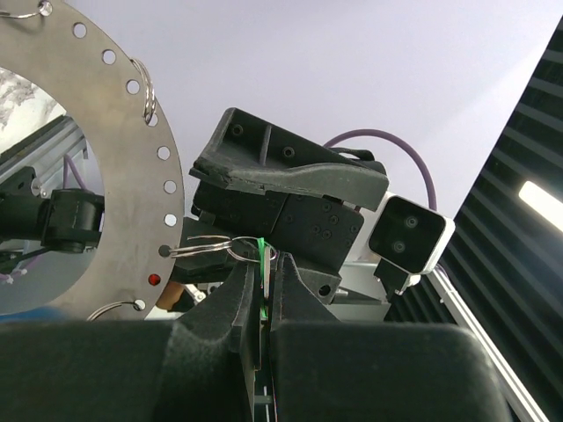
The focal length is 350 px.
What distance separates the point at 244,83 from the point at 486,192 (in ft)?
7.956

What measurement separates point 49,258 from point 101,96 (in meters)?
0.642

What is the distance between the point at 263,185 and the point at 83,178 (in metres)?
0.782

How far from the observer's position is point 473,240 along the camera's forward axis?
257.1cm

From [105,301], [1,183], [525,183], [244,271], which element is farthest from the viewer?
[525,183]

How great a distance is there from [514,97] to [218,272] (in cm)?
89.2

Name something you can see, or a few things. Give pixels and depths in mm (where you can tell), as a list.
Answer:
- keyring (149,95)
- green-headed key (262,260): 127 mm

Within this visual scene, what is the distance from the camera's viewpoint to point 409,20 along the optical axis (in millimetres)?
674

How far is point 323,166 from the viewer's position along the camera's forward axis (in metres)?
0.171

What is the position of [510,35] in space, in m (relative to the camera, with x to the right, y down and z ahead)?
(0.470, -0.373, 0.707)

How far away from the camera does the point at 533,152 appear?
219.2 cm

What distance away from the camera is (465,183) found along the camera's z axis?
2.936 ft

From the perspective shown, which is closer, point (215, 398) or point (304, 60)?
point (215, 398)

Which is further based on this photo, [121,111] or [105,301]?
[105,301]

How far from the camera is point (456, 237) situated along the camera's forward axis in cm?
268.5

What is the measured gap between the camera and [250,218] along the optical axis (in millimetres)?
205

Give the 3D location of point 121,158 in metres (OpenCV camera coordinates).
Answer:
(-0.060, -0.021, 0.126)

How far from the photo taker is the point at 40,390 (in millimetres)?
30
